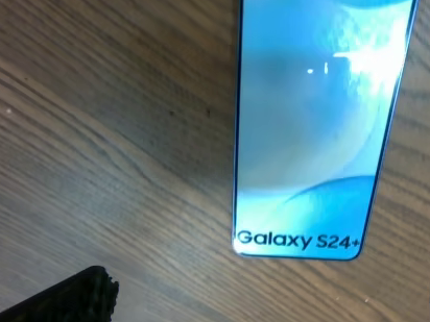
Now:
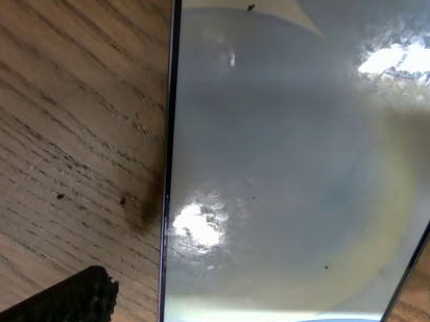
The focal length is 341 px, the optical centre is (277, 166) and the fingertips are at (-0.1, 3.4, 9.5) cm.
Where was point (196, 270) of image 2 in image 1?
[255, 151]
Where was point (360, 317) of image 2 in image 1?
[361, 174]
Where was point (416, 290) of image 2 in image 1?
[397, 158]
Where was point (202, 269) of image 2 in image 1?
[256, 153]
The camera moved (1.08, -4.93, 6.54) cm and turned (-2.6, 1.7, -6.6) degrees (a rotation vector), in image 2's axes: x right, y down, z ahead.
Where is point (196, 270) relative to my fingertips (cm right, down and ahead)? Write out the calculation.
Match in image 1: (255, 151)
Lens distortion: small
Without the rotation = (255, 151) rotated by (2.6, -1.7, 6.6) degrees = (248, 132)
Shift in y = 132 - 270 = -138 px
Pixels from centre = 132 - 166 = -34 px
Depth = (focal length * move down - pixels from centre * move ahead) / shift = (341 * (-4.93) - (-34) * 6.54) / (-138) = (-1681.13 - (-222.36)) / (-138) = -1458.77 / (-138) = 10.6 cm
Right of the camera = (x - centre x) * depth / focal length = (196 - 277) * 10.6 / 341 = -2.5 cm
Down from the camera = (y - centre y) * depth / focal length = (270 - 166) * 10.6 / 341 = 3.2 cm
From the fingertips = (right, down, depth) - fingertips = (-2.5, 3.2, 10.6) - (-0.1, 3.4, 9.5) = (-2.4, -0.2, 1.1) cm
Would the fingertips close on that exact spot? maybe
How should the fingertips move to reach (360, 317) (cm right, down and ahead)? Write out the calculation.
Match in image 1: (361, 174)
Lens distortion: small
Without the rotation = (361, 174) rotated by (2.6, -1.7, 6.6) degrees = (350, 168)
Shift in y = 168 - 317 = -149 px
Pixels from centre = 168 - 166 = 2 px
Depth = (focal length * move down - pixels from centre * move ahead) / shift = (341 * (-4.93) - 2 * 6.54) / (-149) = (-1681.13 - 13.08) / (-149) = -1694.21 / (-149) = 11.4 cm
Right of the camera = (x - centre x) * depth / focal length = (360 - 277) * 11.4 / 341 = 2.8 cm
Down from the camera = (y - centre y) * depth / focal length = (317 - 166) * 11.4 / 341 = 5.0 cm
From the fingertips = (right, down, depth) - fingertips = (2.8, 5.0, 11.4) - (-0.1, 3.4, 9.5) = (2.9, 1.6, 1.9) cm
Would the fingertips close on that exact spot? no
